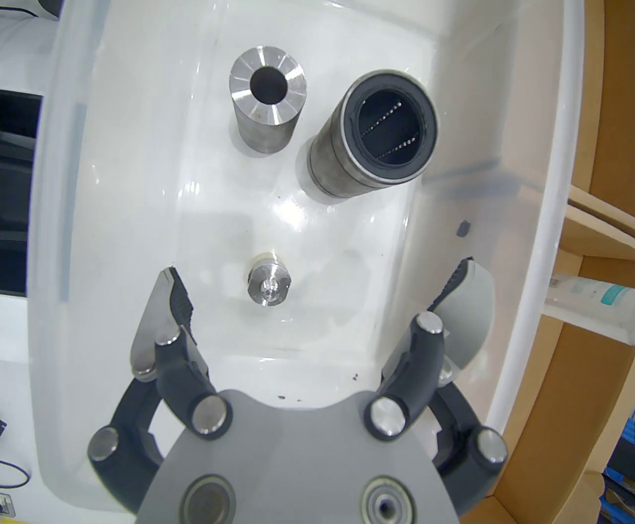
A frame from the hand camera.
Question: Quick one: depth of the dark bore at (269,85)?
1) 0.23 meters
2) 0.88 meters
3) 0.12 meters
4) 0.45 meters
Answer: 3

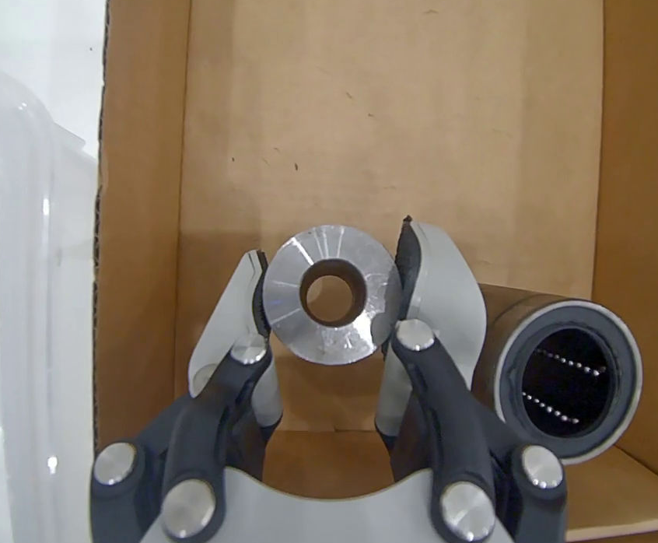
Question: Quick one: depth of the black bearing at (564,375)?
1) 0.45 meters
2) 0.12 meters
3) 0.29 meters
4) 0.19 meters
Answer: 2

